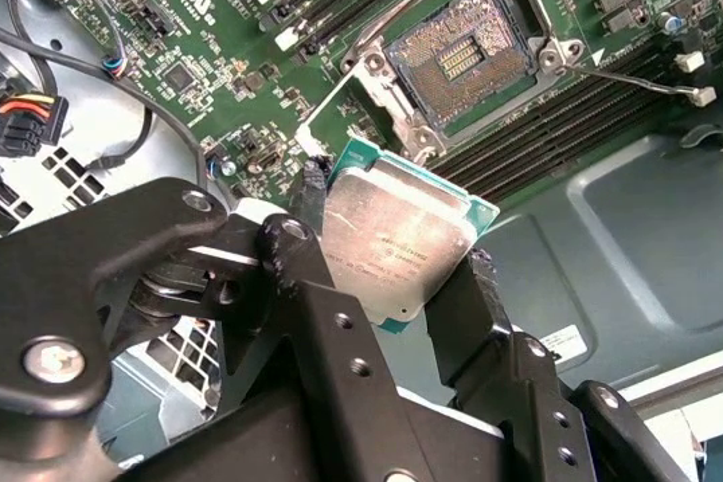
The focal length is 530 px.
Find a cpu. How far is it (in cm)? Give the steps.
Pixel: (394, 238)
Edges: (324, 206), (450, 273)
Apparent span = √((450 - 324)² + (273 - 206)²) = 143 px
Physical span ≈ 3.9 cm
Distance = focal length × physical span / apparent span = 530 × 3.9 / 143 = 14.5 cm
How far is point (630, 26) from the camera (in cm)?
25.0
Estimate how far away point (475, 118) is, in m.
0.277
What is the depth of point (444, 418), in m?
0.089
